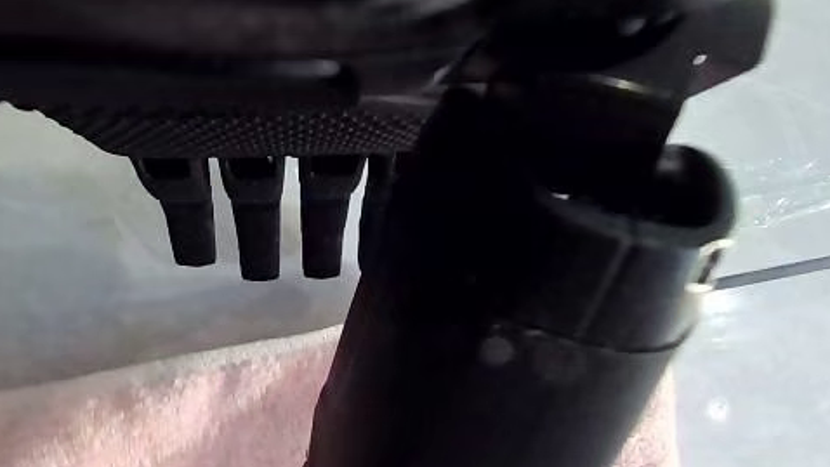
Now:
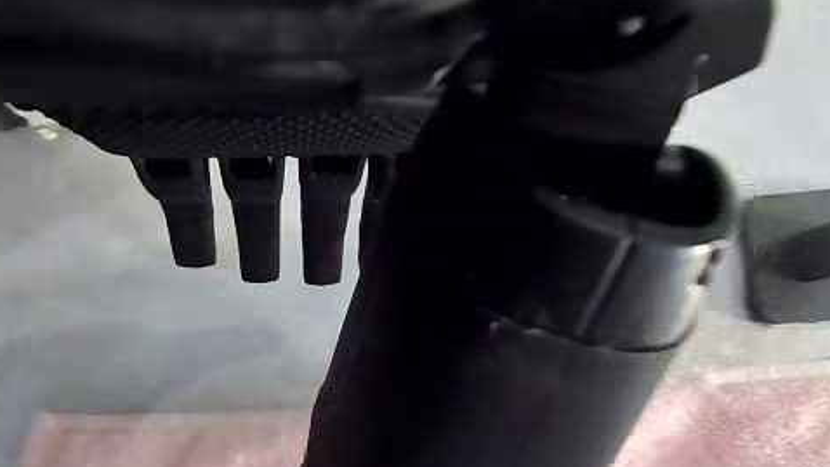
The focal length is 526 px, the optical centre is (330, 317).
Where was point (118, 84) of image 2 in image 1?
on the gripper
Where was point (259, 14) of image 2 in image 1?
on the gripper
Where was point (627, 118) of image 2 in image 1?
on the gripper
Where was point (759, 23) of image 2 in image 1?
on the gripper
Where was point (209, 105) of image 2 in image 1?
on the gripper
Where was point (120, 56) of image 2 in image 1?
on the gripper
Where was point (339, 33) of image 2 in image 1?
on the gripper
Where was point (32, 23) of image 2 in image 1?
on the gripper
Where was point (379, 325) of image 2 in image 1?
on the gripper
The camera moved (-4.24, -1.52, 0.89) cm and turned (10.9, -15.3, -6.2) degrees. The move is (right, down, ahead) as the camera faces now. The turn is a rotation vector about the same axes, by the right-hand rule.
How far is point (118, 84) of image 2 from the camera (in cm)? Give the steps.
Same point in image 1: it moves with the camera, so can't triangulate
Depth ≈ 5.3 cm
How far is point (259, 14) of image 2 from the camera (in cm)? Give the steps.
Same point in image 1: it moves with the camera, so can't triangulate
Depth ≈ 4.4 cm
